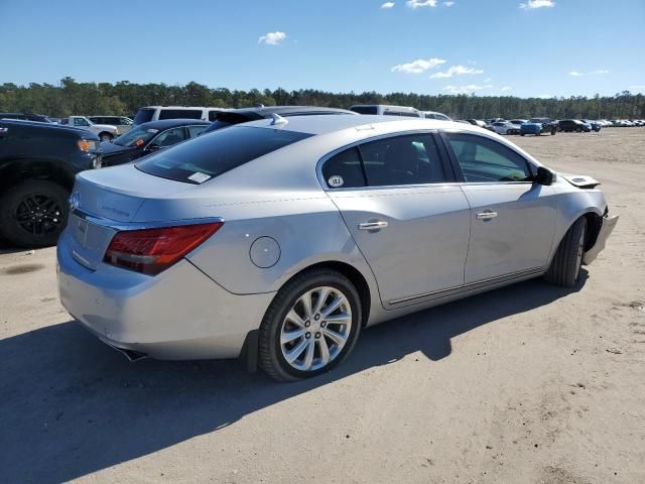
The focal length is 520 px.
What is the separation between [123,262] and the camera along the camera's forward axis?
2682mm

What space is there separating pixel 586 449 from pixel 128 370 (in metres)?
2.72

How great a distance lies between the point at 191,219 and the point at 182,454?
118 cm

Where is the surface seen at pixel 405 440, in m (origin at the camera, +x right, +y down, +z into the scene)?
(0.44, 1.05, 2.75)

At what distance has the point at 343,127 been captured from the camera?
140 inches

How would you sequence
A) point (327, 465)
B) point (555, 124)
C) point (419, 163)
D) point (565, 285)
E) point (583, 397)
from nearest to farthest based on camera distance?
point (327, 465) < point (583, 397) < point (419, 163) < point (565, 285) < point (555, 124)

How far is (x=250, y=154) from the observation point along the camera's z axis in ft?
10.6

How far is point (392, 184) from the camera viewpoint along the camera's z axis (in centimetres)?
357

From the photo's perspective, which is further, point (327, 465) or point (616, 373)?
point (616, 373)

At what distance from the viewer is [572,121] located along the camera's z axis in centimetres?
6806

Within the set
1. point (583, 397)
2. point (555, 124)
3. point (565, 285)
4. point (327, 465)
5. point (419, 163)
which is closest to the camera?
point (327, 465)

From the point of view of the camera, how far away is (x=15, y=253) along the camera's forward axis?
6129 millimetres

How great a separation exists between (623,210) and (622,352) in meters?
6.42

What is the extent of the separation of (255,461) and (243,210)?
1285 millimetres

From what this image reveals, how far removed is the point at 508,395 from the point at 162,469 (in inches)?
79.9

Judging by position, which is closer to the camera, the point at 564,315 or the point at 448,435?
the point at 448,435

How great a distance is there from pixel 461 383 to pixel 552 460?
77 centimetres

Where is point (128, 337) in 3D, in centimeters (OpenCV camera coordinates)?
(-100, 49, 268)

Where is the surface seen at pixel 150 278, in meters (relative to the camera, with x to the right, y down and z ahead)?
(-0.86, 0.18, 2.61)

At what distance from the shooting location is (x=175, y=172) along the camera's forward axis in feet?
10.6

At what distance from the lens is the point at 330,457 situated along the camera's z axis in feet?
8.55

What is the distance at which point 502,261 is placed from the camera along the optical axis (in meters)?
4.20
